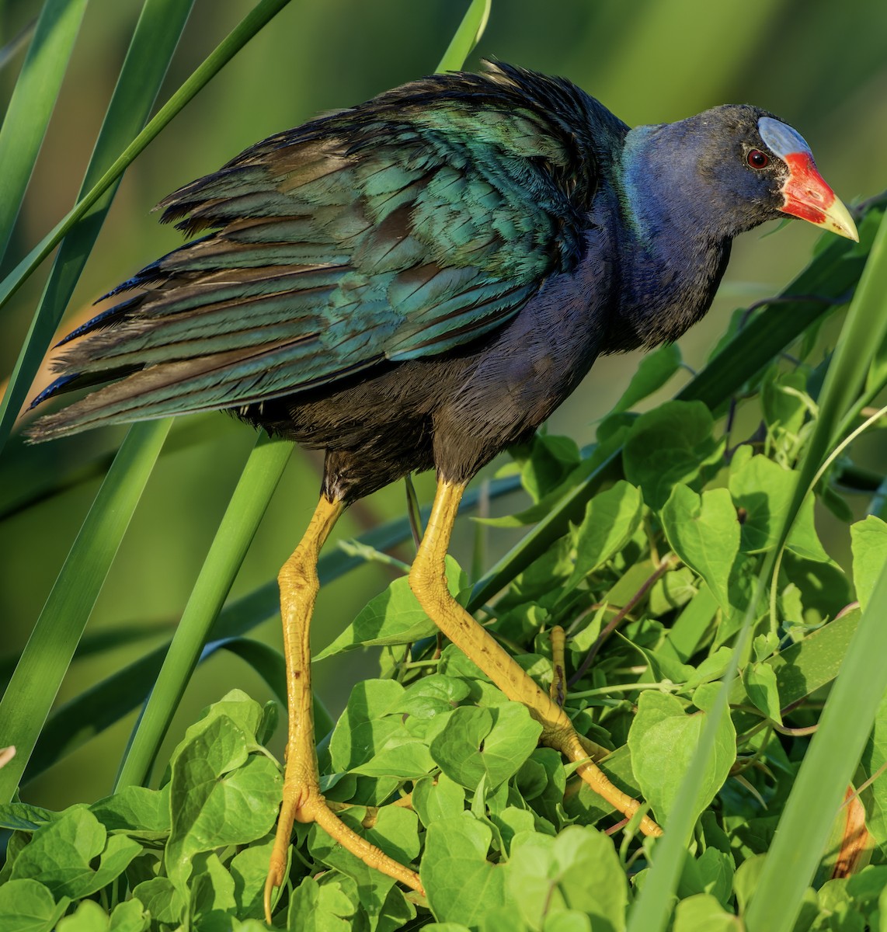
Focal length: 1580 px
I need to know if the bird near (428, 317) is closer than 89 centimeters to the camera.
Yep.
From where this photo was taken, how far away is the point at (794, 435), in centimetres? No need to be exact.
50 centimeters.
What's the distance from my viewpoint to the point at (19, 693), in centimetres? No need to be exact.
45 centimeters.
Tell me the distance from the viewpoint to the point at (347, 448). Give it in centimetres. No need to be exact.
51 centimeters.
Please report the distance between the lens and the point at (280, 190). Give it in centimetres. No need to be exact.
47 centimeters.
